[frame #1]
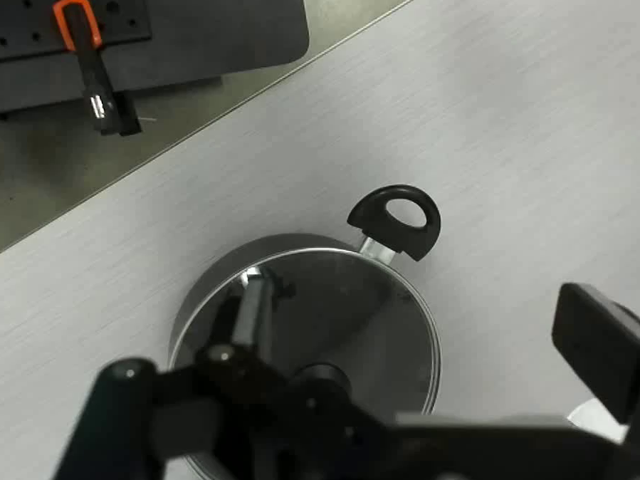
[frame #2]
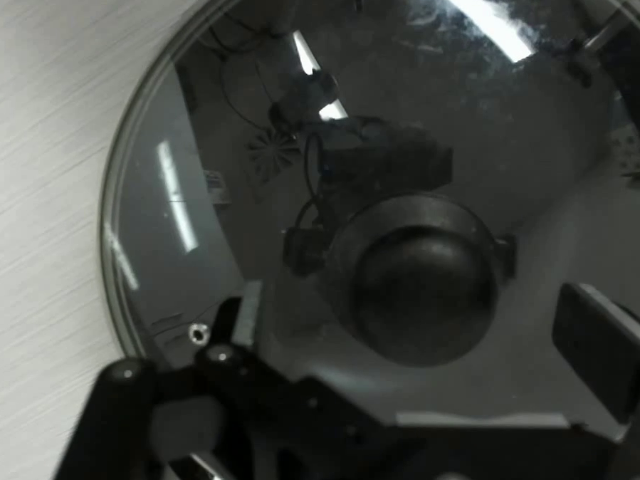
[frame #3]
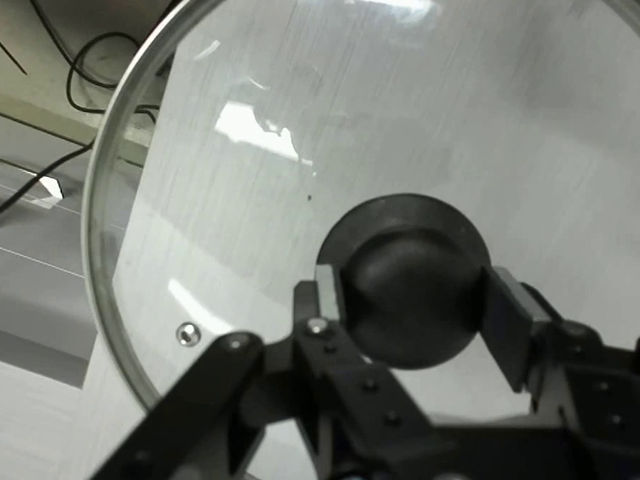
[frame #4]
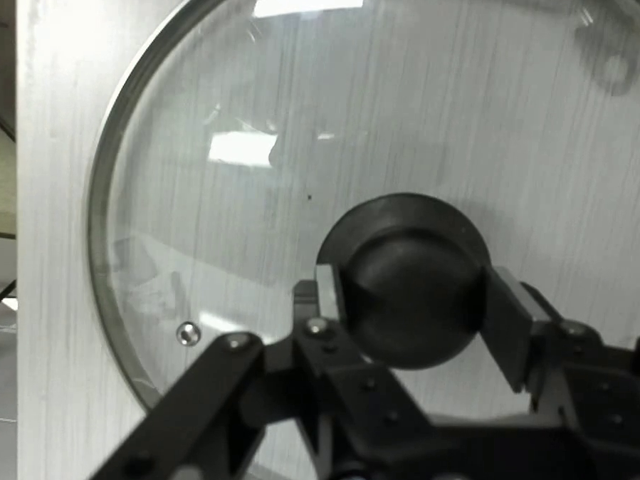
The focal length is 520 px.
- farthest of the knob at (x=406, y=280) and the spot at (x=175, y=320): The spot at (x=175, y=320).
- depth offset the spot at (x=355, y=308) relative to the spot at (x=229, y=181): -66 mm.
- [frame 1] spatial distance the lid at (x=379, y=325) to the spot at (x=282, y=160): 191 mm.
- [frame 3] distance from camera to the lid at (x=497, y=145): 371 mm.
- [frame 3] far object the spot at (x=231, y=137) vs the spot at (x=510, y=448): The spot at (x=231, y=137).
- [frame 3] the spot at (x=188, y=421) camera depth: 94 mm.
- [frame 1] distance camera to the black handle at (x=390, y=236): 445 mm.
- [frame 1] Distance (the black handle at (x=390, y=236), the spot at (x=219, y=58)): 222 mm.
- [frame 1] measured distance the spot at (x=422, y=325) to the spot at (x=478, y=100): 260 mm.
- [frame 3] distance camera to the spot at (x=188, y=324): 415 mm.
